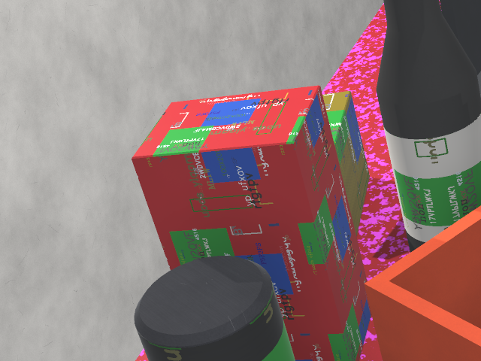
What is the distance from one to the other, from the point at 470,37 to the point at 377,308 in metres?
0.208

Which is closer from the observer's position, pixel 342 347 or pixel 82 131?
pixel 342 347

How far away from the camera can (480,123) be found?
0.595 metres

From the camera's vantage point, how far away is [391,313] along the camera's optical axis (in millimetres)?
537

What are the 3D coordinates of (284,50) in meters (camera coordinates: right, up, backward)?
(0.062, 0.184, -1.418)

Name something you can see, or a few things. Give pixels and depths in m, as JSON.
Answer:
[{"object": "box", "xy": [263, 207], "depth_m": 0.547}]

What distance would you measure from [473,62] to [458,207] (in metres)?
0.110

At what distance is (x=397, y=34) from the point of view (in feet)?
1.876

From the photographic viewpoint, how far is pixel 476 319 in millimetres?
594

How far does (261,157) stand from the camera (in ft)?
1.738

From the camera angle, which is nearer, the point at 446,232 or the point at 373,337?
the point at 446,232

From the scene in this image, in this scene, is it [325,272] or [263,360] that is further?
[325,272]

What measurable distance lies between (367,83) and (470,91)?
372mm

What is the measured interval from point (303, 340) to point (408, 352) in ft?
0.239

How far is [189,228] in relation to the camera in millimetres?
569

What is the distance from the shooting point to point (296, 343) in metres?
0.593

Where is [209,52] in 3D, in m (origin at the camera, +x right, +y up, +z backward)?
(-0.038, 0.157, -1.222)

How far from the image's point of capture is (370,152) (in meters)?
0.830
